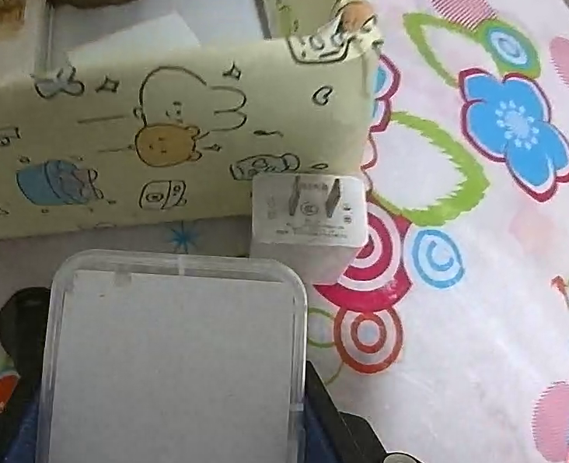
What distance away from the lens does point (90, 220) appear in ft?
0.59

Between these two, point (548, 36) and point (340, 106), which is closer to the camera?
point (340, 106)

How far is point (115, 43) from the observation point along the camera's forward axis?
19.5cm

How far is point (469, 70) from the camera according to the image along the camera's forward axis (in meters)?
0.26

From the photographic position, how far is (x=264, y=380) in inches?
3.88

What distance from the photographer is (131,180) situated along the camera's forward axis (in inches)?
6.18

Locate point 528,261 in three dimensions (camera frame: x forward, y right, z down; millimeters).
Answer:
(218, 124, 13)

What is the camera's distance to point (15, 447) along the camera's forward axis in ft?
0.24

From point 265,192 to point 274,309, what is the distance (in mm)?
68

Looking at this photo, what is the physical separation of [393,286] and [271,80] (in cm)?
11.5

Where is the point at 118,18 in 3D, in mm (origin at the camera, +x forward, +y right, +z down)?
(240, -88, -122)

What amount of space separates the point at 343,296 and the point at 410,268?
0.112 feet

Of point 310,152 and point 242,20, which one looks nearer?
point 310,152

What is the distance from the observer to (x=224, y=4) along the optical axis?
0.25 metres

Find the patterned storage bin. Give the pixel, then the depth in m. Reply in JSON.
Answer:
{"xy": [95, 155], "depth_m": 0.137}

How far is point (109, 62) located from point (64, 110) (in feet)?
0.06

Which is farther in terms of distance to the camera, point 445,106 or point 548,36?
point 548,36

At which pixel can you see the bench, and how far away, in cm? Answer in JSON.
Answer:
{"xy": [483, 342], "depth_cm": 20.0}

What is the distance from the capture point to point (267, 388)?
0.10 metres

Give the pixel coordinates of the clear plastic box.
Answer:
(169,419)
